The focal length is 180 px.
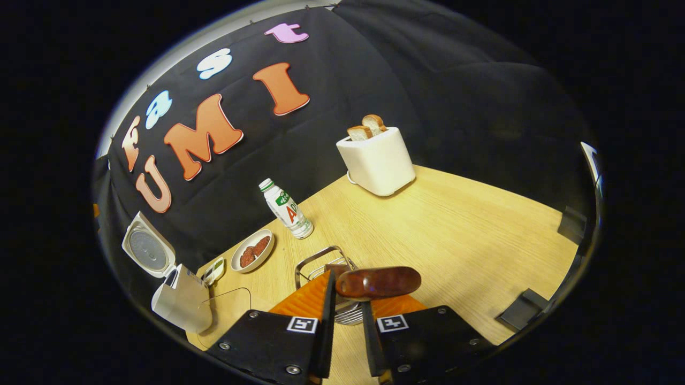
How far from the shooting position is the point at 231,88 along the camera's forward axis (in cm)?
47.5

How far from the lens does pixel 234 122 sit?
0.54 metres

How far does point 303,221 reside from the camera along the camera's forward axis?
0.44 metres

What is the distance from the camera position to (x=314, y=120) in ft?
2.12

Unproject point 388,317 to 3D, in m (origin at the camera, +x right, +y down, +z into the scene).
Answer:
(0.023, 0.071, 0.066)

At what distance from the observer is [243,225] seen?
72.7 centimetres

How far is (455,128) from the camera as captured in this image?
0.58 meters

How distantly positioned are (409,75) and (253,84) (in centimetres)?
70.9

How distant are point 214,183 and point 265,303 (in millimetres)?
615

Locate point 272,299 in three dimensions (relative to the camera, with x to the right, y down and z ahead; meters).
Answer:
(-0.155, 0.255, 0.290)

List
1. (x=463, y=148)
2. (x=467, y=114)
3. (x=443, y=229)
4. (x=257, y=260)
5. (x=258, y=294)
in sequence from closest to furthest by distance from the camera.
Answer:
(x=443, y=229) → (x=258, y=294) → (x=257, y=260) → (x=467, y=114) → (x=463, y=148)

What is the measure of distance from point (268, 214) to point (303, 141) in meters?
0.40

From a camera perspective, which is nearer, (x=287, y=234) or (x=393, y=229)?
(x=393, y=229)

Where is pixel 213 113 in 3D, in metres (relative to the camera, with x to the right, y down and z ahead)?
(-0.551, -0.401, 0.490)

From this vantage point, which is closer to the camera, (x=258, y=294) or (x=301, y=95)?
(x=258, y=294)

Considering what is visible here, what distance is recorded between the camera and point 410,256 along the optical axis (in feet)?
0.81

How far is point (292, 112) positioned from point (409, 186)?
556 millimetres

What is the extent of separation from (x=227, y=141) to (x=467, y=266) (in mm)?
846

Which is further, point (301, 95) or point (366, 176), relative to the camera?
point (301, 95)

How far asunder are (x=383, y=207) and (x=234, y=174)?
62.0 cm

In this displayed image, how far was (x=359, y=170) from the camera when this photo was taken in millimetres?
434

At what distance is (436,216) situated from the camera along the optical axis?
28.9cm

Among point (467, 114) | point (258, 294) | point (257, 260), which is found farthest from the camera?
point (467, 114)
